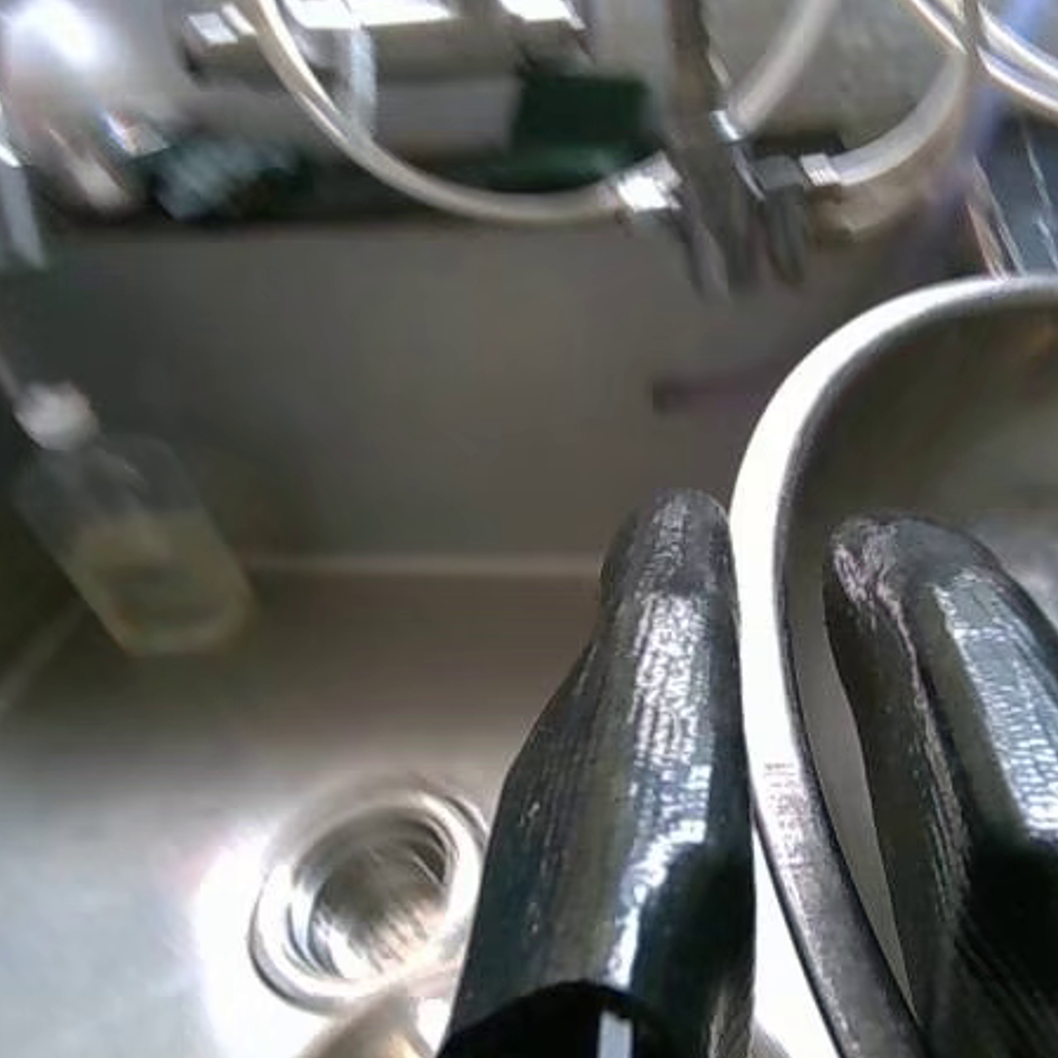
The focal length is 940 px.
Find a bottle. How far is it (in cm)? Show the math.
Pixel: (111, 505)
Edge pixels: (28, 389), (213, 642)
Span in the image = sqrt((213 - 28)^2 + (642 - 389)^2) = 313 px
Actual span ≈ 17.5 cm
Depth = focal length * actual span / span in the image = 940 * 17.5 / 313 = 52.6 cm
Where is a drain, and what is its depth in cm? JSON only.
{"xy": [373, 882], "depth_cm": 44.2}
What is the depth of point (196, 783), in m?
0.489
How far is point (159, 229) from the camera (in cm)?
46.4
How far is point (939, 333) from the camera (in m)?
0.152
